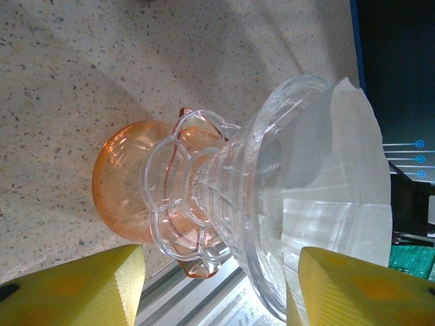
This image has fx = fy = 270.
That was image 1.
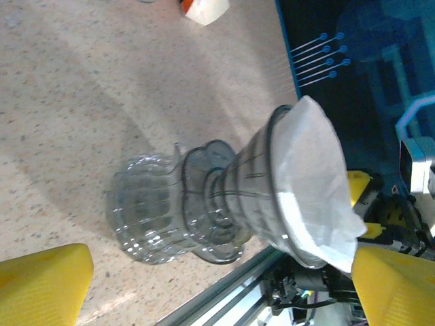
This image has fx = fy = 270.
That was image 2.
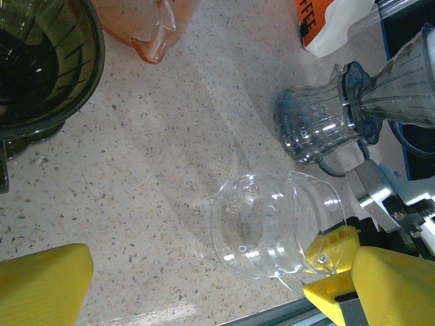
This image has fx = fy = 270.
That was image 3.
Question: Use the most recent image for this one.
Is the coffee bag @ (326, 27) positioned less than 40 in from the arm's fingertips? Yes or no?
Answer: Yes

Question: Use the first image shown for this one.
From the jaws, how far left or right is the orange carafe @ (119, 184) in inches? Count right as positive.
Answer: -3.4

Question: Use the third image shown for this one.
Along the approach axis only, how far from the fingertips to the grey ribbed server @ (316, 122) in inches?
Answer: 9.0

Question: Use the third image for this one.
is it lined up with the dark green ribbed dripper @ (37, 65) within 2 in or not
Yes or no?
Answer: No

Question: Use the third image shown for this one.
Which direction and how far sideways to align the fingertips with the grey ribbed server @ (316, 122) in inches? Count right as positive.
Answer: +4.3

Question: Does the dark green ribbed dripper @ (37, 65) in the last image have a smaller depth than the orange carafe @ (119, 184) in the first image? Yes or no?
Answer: Yes

